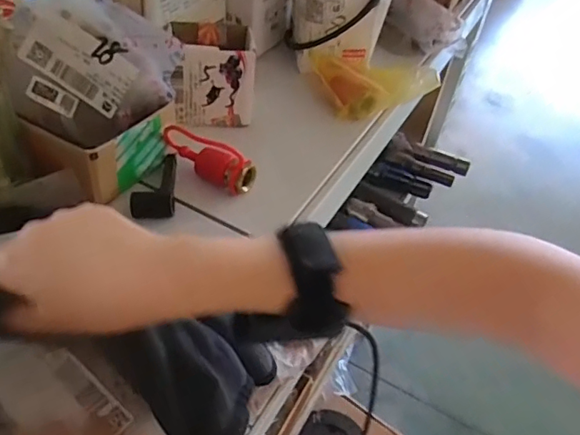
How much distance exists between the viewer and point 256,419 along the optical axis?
0.713 meters

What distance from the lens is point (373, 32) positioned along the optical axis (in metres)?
0.606

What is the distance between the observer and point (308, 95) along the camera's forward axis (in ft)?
2.144

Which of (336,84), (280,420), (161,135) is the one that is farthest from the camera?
(280,420)

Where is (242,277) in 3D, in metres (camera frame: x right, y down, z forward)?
(-0.025, 0.032, 0.286)

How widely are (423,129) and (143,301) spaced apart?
0.913 metres

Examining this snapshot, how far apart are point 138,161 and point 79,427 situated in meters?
0.225

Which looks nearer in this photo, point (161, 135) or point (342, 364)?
point (161, 135)

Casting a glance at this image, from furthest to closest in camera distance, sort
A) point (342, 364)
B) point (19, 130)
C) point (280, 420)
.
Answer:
point (342, 364) > point (280, 420) > point (19, 130)

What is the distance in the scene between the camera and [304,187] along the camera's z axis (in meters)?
0.696

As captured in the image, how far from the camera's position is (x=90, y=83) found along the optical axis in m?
0.446

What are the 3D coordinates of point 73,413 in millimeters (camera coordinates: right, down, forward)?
(-135, 122, 333)

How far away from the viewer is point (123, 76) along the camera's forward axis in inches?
17.46

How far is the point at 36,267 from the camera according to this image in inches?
11.32

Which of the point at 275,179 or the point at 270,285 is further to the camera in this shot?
the point at 275,179

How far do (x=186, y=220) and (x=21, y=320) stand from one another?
17.9cm

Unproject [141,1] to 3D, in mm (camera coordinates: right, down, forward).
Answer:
(-136, -196, 487)

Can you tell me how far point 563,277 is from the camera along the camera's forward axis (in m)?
0.273

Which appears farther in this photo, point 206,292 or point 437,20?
point 437,20

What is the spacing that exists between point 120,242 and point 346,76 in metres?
0.369

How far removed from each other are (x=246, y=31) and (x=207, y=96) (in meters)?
0.080

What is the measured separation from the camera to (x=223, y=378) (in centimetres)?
35.3

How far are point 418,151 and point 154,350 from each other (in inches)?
33.65
